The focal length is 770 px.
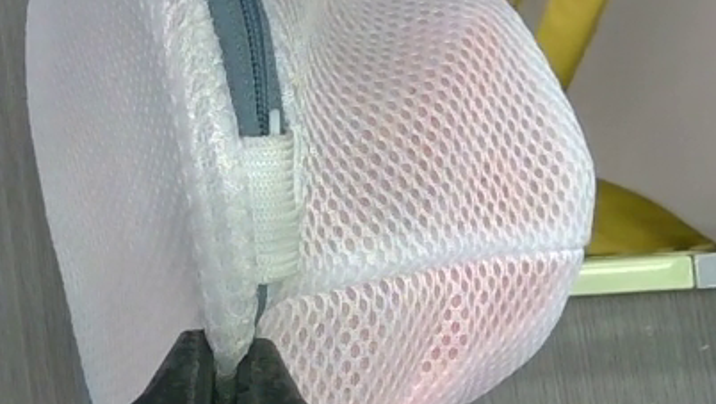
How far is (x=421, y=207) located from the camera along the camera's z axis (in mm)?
179

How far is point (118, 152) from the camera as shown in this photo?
6.55 inches

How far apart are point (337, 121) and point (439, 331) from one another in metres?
0.056

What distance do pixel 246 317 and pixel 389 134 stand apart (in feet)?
0.230

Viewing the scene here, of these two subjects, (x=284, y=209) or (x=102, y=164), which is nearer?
(x=284, y=209)

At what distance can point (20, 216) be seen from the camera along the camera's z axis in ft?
1.099

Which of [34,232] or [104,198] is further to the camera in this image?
[34,232]

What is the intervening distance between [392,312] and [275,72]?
0.227 ft

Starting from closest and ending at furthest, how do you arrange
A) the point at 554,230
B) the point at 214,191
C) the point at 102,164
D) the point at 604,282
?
the point at 214,191 → the point at 102,164 → the point at 554,230 → the point at 604,282

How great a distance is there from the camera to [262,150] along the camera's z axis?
122mm

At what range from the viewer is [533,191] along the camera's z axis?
0.202 meters

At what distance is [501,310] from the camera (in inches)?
7.81

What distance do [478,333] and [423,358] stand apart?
0.058ft

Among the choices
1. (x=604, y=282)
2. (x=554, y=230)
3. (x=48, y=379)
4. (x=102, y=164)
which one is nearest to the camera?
(x=102, y=164)

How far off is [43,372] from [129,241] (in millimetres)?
194

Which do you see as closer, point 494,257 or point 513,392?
point 494,257

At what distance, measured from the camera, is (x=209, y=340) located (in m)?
0.129

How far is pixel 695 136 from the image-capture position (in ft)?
0.959

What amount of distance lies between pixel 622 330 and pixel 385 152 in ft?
0.676

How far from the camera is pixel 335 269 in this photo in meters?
0.163

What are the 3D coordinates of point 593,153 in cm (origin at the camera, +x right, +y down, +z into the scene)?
(8.3, -1.6, 29.4)

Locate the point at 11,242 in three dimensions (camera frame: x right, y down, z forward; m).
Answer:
(-0.159, 0.018, 0.333)

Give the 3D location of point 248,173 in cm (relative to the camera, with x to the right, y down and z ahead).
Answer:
(-1.8, -0.4, 12.1)
